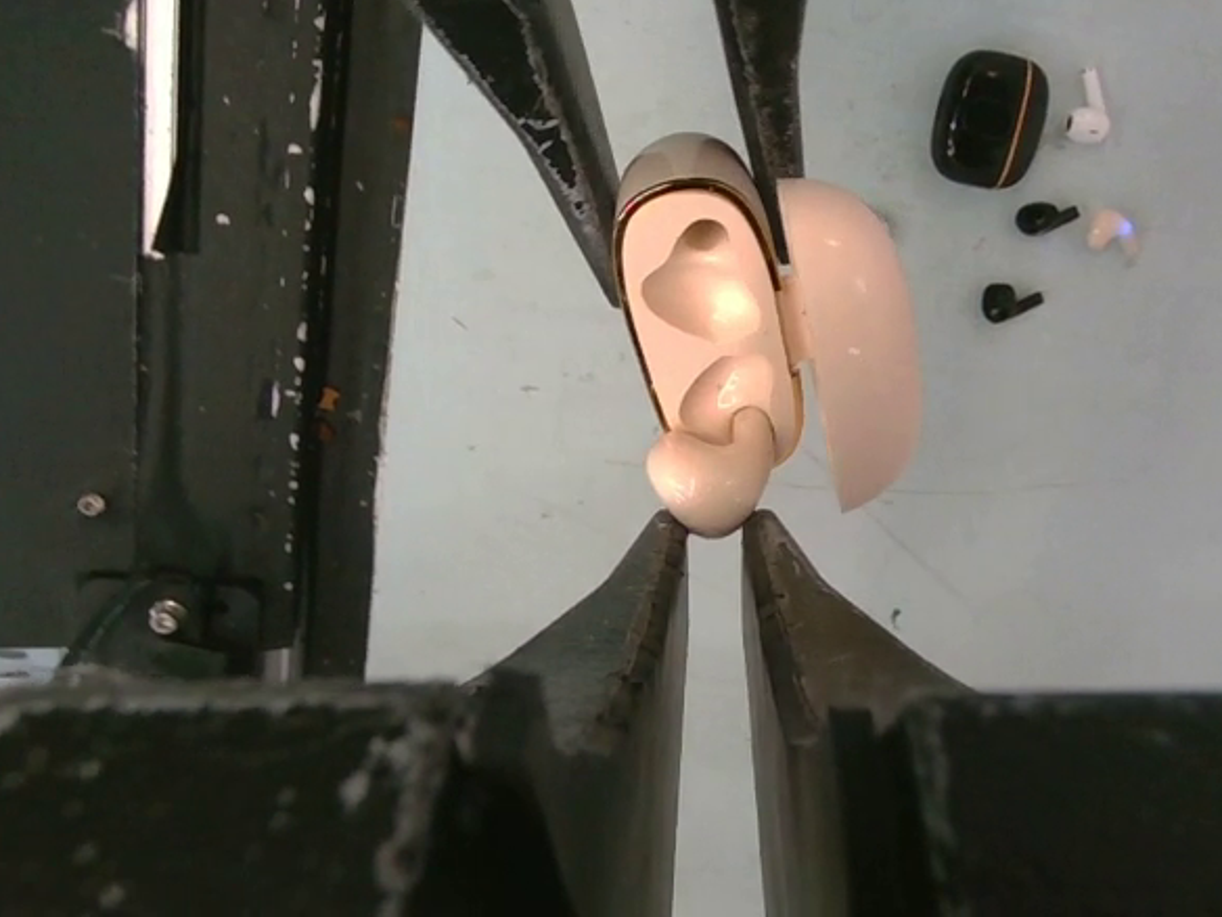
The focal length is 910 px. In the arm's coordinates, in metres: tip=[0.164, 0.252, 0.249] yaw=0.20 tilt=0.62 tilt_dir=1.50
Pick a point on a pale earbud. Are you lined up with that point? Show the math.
Pale earbud: pixel (706, 476)
Spot straight below the gripper: (613, 296)
Error right in the picture ≈ -0.003 m
Error up in the picture ≈ 0.013 m (measured in the arm's xy plane; from this camera angle, the point appears below the landing spot)
Picture right, in the arm's axes = (cos(yaw), sin(yaw)) = (cos(0.20), sin(0.20)) = (0.980, 0.199)
Picture up, in the arm's axes = (-sin(yaw), cos(yaw)) = (-0.199, 0.980)
Move = error right × picture right + error up × picture up = -0.003 × (0.980, 0.199) + 0.013 × (-0.199, 0.980) = (-0.006, 0.012) m
New position = tip + move = (0.164, 0.252) + (-0.006, 0.012) = (0.158, 0.264) m
Length of the move = √((-0.006)² + 0.012²) = 0.013 m
Lined up (within 0.02 m)? 0.013 < 0.02, so yes
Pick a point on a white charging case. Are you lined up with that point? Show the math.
White charging case: pixel (737, 319)
Spot straight below the gripper: (613, 296)
Error right in the picture ≈ 0.002 m
Error up in the picture ≈ 0.035 m (measured in the arm's xy plane; from this camera angle, the point appears below the landing spot)
Picture right, in the arm's axes = (cos(yaw), sin(yaw)) = (cos(0.20), sin(0.20)) = (0.980, 0.199)
Picture up, in the arm's axes = (-sin(yaw), cos(yaw)) = (-0.199, 0.980)
Move = error right × picture right + error up × picture up = 0.002 × (0.980, 0.199) + 0.035 × (-0.199, 0.980) = (-0.005, 0.035) m
New position = tip + move = (0.164, 0.252) + (-0.005, 0.035) = (0.159, 0.287) m
Length of the move = √((-0.005)² + 0.035²) = 0.035 m
Lined up (within 0.02 m)? 0.035 ≥ 0.02, so no
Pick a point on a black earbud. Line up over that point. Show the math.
Black earbud: pixel (1001, 304)
Spot straight below the gripper: (613, 296)
Error right in the picture ≈ 0.171 m
Error up in the picture ≈ -0.010 m
Picture right, in the arm's axes = (cos(yaw), sin(yaw)) = (cos(0.20), sin(0.20)) = (0.980, 0.199)
Picture up, in the arm's axes = (-sin(yaw), cos(yaw)) = (-0.199, 0.980)
Move = error right × picture right + error up × picture up = 0.171 × (0.980, 0.199) + (-0.010) × (-0.199, 0.980) = (0.170, 0.024) m
New position = tip + move = (0.164, 0.252) + (0.170, 0.024) = (0.334, 0.276) m
Length of the move = √(0.170² + 0.024²) = 0.172 m
Lined up already (within 0.02 m)? 0.172 ≥ 0.02, so no
